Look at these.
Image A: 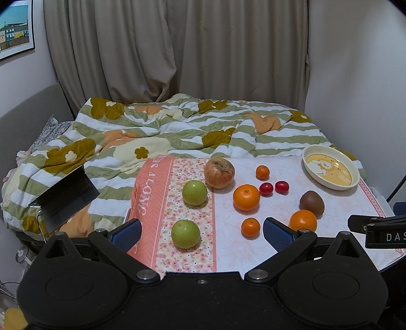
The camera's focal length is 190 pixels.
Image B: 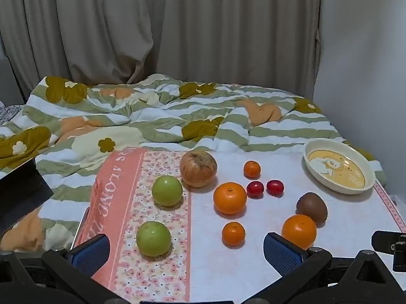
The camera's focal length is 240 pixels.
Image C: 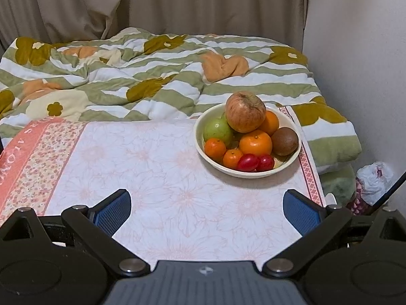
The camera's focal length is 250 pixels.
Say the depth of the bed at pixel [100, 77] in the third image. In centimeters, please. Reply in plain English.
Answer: The scene depth at the bed at pixel [100, 77] in the third image is 104.1 cm.
